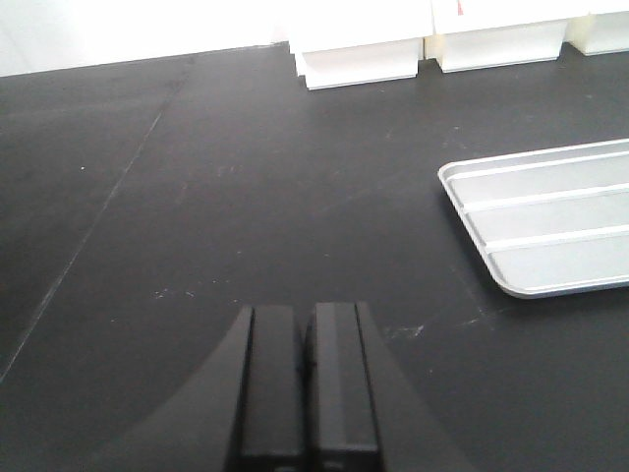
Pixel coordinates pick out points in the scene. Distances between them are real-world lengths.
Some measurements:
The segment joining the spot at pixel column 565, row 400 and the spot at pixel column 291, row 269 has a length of 17.5 centimeters.
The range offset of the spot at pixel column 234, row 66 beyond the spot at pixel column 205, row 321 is 38.4 centimeters.
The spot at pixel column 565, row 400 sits 23.3 centimeters from the camera.
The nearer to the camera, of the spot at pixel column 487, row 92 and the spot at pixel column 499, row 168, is the spot at pixel column 499, row 168.
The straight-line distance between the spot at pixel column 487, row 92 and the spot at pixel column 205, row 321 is 37.5 centimeters.
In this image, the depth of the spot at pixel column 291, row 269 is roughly 33.2 centimeters.
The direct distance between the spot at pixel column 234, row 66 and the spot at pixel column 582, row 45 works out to 43.7 centimeters.
